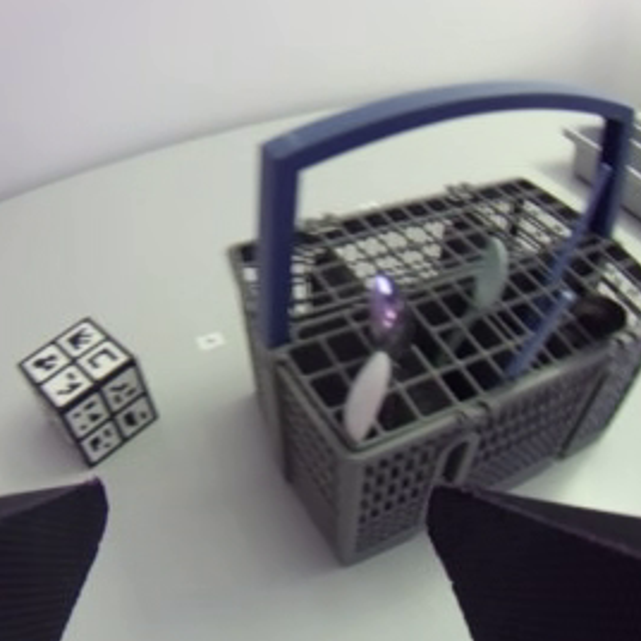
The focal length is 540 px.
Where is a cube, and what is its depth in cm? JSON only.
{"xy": [92, 391], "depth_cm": 30.8}
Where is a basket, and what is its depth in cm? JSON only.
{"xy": [481, 388], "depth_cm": 22.2}
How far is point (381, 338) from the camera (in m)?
0.224
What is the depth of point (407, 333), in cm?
23.0
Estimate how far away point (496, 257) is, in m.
0.230
